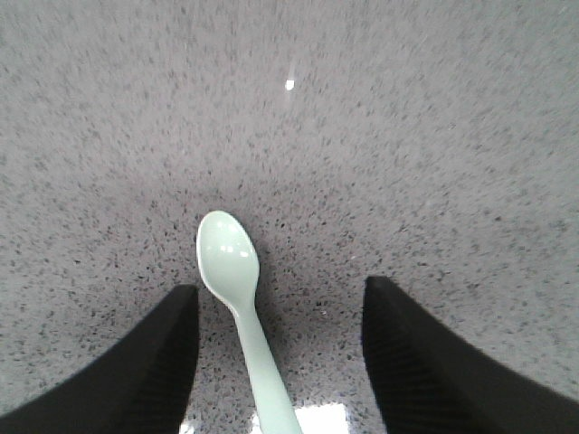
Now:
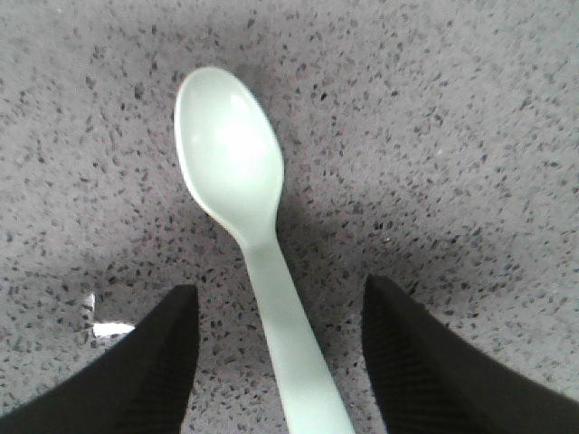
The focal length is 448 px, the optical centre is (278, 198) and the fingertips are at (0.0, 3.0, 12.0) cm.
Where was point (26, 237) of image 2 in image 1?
[103, 313]
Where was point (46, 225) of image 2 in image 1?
[116, 305]
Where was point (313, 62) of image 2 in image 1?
[276, 206]
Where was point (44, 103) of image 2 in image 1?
[121, 233]
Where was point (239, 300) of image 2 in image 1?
[232, 353]
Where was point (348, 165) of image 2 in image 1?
[298, 265]
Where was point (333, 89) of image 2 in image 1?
[288, 221]
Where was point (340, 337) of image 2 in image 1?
[297, 379]
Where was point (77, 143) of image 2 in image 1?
[138, 255]
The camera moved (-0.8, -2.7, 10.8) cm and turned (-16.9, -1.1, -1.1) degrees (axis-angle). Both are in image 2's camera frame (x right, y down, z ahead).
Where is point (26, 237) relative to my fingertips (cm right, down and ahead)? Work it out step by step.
Same point in image 1: (103, 313)
Lens distortion: small
With the camera's turn undone = (103, 313) rotated by (16.9, 1.1, 1.1) degrees = (117, 175)
Parallax in x = 117 - 26 = 91 px
Pixels from centre = 117 - 278 = -161 px
Depth = (focal length * move right - pixels from centre * move ahead) / parallax = (448 * (-0.8) - (-161) * 10.8) / 91 = (-358.4 - (-1738.8)) / 91 = 1380.4 / 91 = 15.2 cm
Right of the camera = (x - centre x) * depth / focal length = (26 - 278) * 15.2 / 448 = -8.5 cm
Down from the camera = (y - centre y) * depth / focal length = (237 - 198) * 15.2 / 448 = 1.3 cm
Offset = (right, down, depth) - fingertips = (-8.5, 1.3, 15.2) - (0.0, 3.0, 12.0) = (-8.5, -1.7, 3.2) cm
Is that point where the fingertips would close? no
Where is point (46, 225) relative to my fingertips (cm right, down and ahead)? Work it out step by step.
Same point in image 1: (116, 305)
Lens distortion: small
With the camera's turn undone = (116, 305) rotated by (16.9, 1.1, 1.1) degrees = (129, 168)
Parallax in x = 129 - 46 = 83 px
Pixels from centre = 129 - 278 = -149 px
Depth = (focal length * move right - pixels from centre * move ahead) / parallax = (448 * (-0.8) - (-149) * 10.8) / 83 = (-358.4 - (-1609.2)) / 83 = 1250.8 / 83 = 15.1 cm
Right of the camera = (x - centre x) * depth / focal length = (46 - 278) * 15.1 / 448 = -7.8 cm
Down from the camera = (y - centre y) * depth / focal length = (225 - 198) * 15.1 / 448 = 0.9 cm
Offset = (right, down, depth) - fingertips = (-7.8, 0.9, 15.1) - (0.0, 3.0, 12.0) = (-7.8, -2.1, 3.1) cm
Is that point where the fingertips would close? no
